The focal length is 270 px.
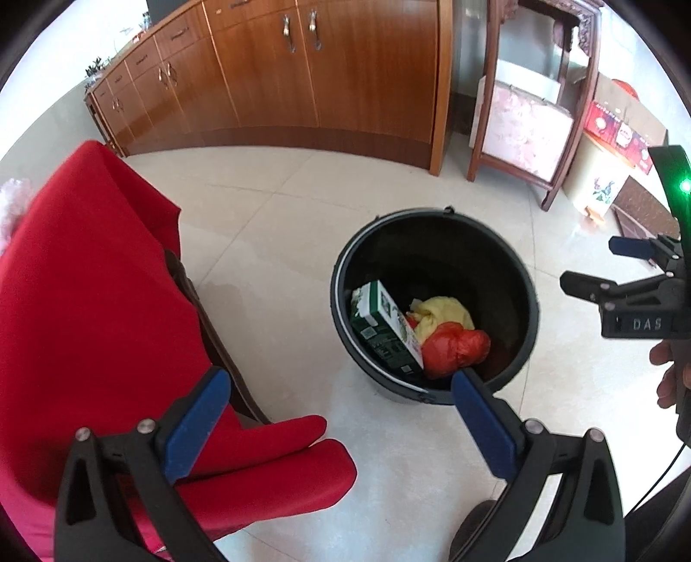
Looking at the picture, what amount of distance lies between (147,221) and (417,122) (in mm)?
747

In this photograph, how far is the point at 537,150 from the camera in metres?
0.522

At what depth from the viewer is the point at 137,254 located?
24.5 cm

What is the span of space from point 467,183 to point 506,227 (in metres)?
0.208

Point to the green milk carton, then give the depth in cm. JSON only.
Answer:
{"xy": [387, 330], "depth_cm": 29.5}

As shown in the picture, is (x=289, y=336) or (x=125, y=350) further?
(x=289, y=336)

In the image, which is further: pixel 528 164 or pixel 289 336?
pixel 528 164

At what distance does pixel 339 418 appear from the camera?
0.432 meters

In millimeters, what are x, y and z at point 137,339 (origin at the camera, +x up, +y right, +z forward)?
(-33, -149, 152)

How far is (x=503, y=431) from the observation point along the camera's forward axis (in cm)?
6.2

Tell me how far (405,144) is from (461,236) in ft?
1.794

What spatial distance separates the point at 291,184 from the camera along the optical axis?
78.9 centimetres

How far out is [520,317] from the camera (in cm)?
26.0

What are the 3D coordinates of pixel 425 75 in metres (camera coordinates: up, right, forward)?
(0.579, 0.229, 0.486)

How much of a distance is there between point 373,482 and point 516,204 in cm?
84.5

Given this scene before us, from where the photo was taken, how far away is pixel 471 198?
68.5cm

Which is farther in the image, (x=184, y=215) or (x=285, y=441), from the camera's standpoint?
(x=184, y=215)

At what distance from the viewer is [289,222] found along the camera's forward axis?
695 mm

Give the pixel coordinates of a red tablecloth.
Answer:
(87,294)
